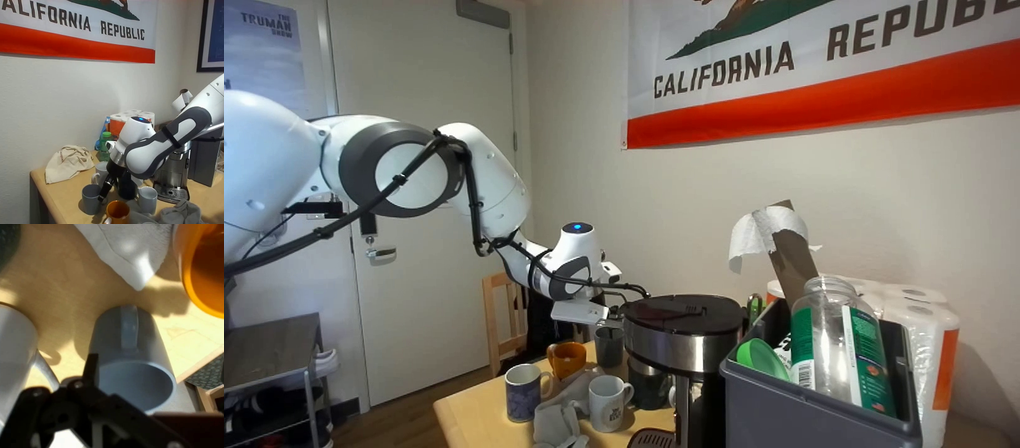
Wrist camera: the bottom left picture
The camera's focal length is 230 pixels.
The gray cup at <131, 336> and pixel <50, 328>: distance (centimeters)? 12.8 centimeters.
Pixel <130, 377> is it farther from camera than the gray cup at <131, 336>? Yes.
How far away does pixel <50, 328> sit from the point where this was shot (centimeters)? 27.9 centimeters.
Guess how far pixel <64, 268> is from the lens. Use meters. 0.227 meters.
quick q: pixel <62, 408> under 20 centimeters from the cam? Yes.
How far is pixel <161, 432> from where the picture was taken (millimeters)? 74 millimeters.
